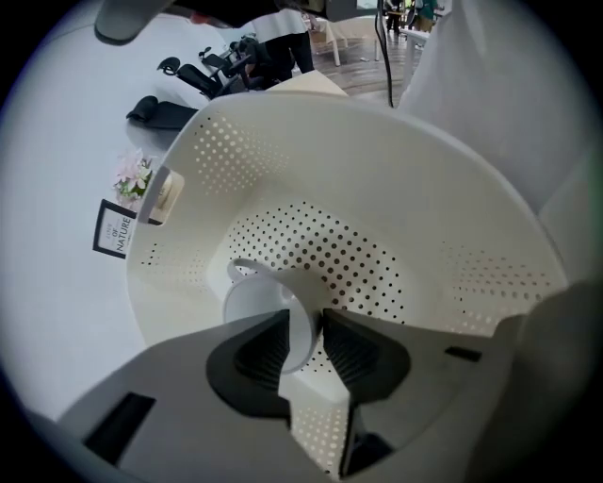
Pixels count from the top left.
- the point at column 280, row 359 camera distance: 3 in
